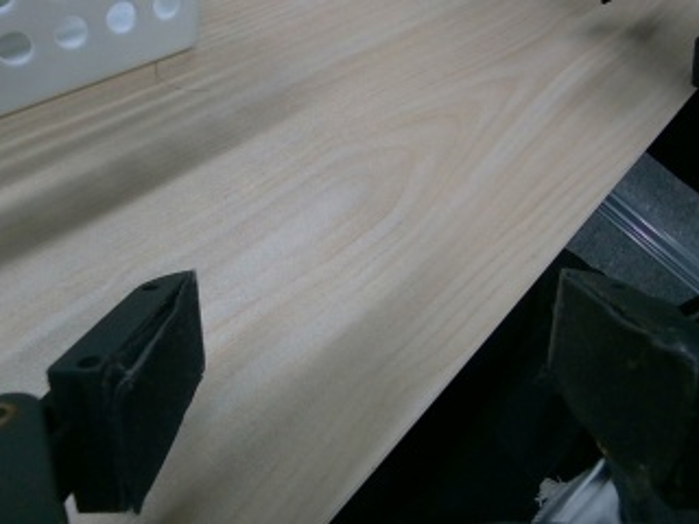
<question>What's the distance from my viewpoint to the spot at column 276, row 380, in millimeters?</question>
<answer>117 mm</answer>
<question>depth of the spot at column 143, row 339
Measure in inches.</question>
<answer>2.6 in</answer>
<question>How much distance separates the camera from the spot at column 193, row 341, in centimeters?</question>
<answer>8.4 cm</answer>
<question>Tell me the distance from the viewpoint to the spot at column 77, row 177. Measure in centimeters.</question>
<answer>12.8 cm</answer>
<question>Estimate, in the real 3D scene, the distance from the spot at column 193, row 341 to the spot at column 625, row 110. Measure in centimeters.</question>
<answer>23.0 cm</answer>
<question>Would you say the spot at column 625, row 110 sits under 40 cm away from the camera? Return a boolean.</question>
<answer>true</answer>
